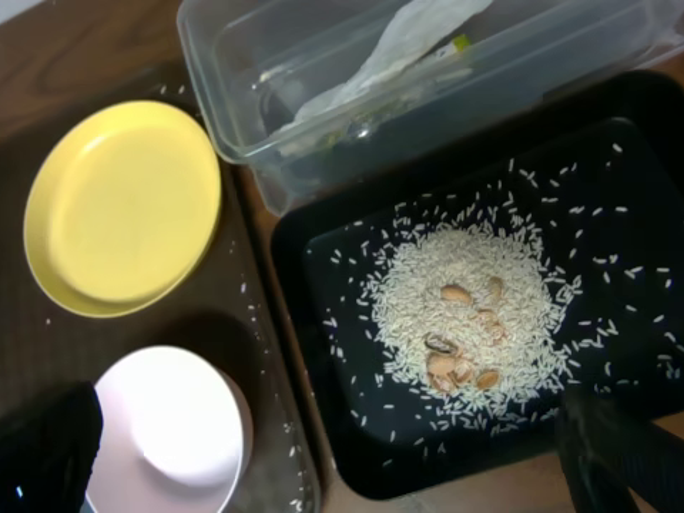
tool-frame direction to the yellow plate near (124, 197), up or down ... down
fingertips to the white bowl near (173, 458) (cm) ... 10.9 to the left, then 20.1 down, then 16.9 forward
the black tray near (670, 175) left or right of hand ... right
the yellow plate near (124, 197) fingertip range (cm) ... 35.3
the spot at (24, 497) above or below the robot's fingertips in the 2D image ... below
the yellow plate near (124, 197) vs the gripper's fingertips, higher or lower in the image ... higher
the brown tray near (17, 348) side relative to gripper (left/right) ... left
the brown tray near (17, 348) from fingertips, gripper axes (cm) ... 26.0 to the left, then 16.3 down, then 24.7 forward
